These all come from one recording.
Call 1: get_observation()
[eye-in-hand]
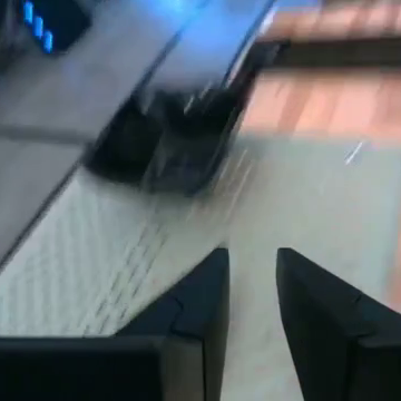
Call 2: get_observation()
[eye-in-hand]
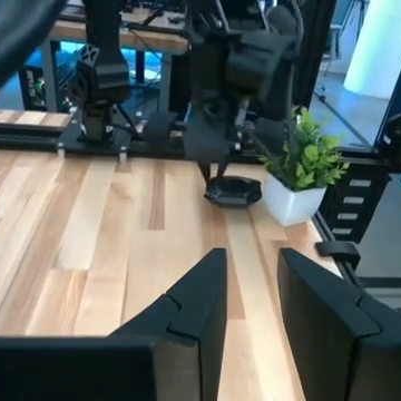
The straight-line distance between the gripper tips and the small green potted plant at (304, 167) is 39 centimeters.
